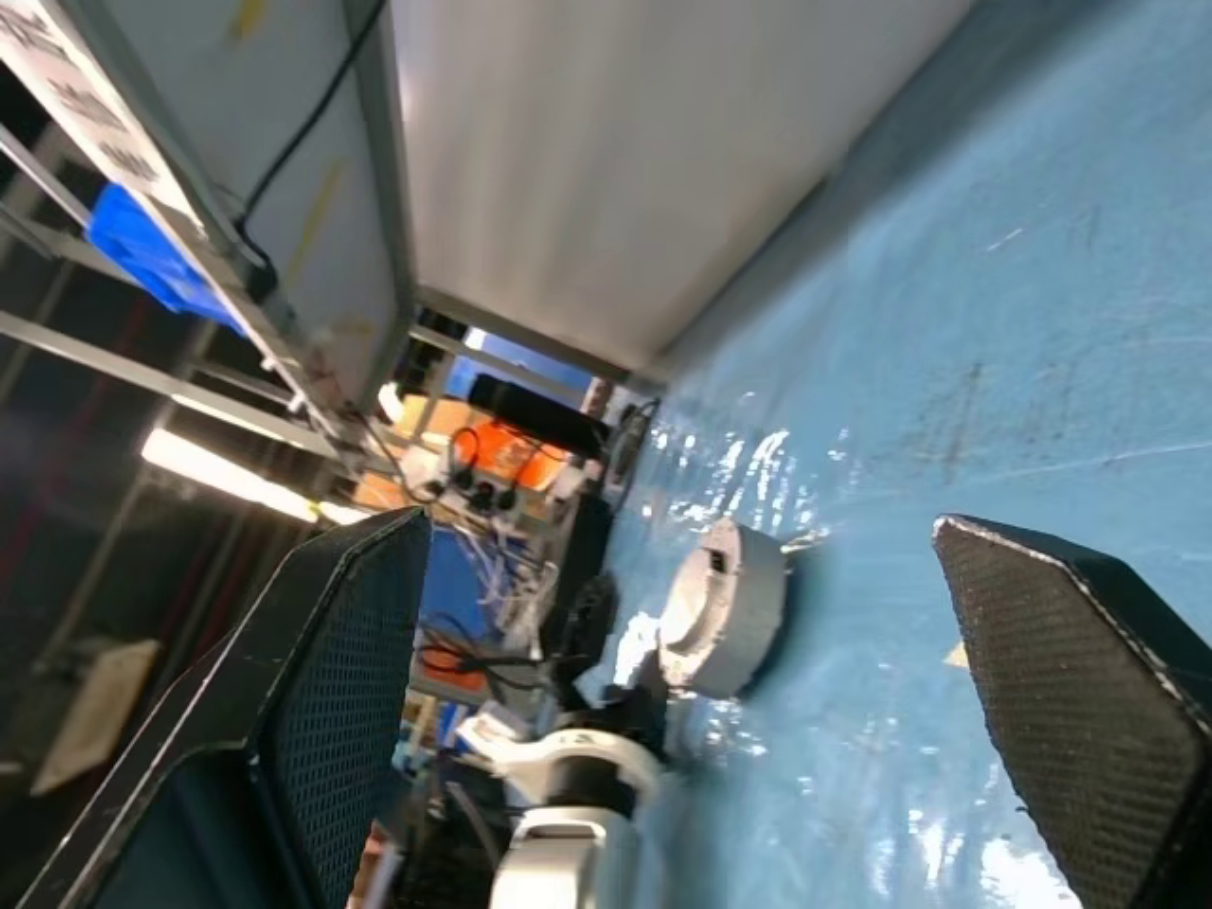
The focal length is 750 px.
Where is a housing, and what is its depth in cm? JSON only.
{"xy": [730, 608], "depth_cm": 35.8}
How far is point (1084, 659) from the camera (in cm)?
7.2
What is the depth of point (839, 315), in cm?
47.0
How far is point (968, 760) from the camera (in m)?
0.220
